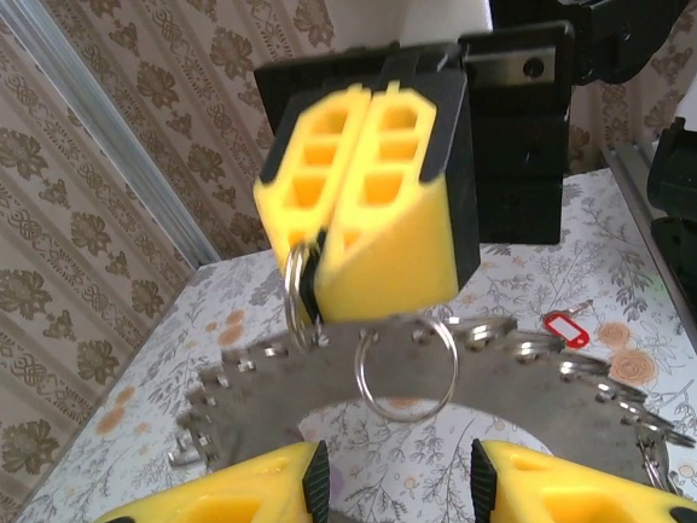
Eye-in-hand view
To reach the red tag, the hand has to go right.
